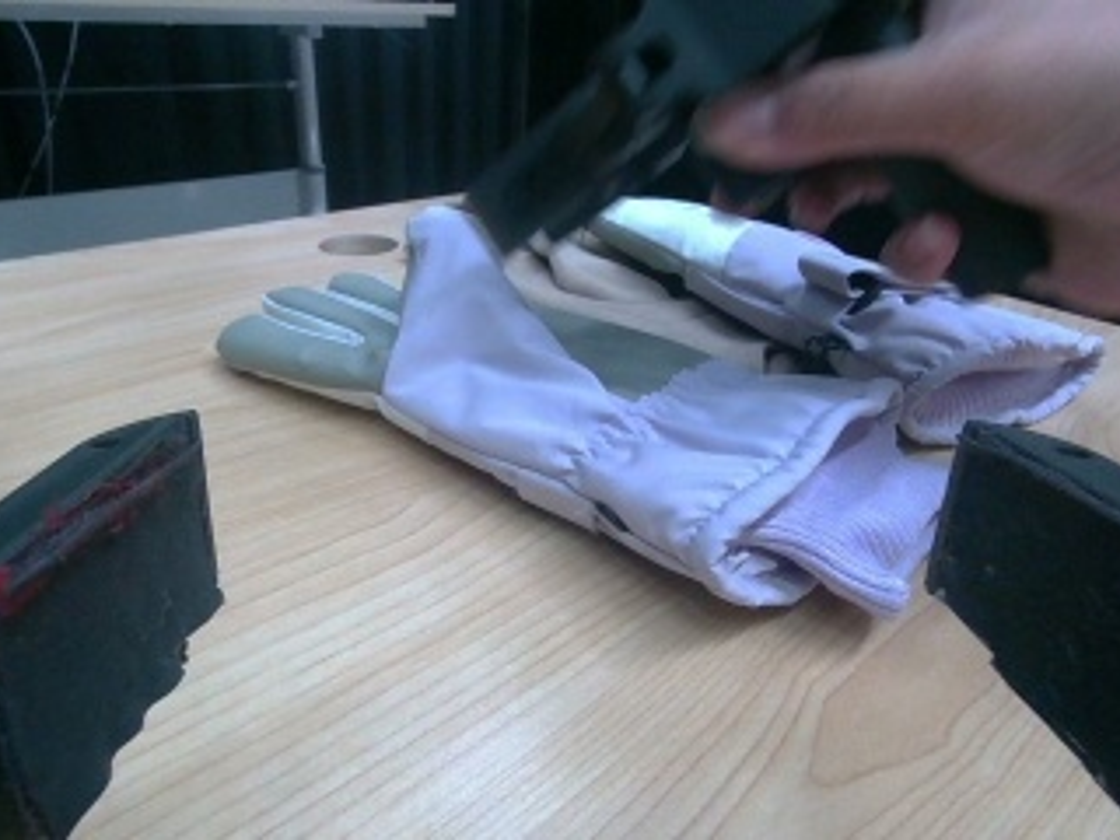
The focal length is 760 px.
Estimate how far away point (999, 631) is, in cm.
8.3
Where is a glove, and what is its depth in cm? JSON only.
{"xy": [992, 365], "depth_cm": 25.4}
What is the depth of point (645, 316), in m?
0.357
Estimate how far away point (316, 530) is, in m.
0.219
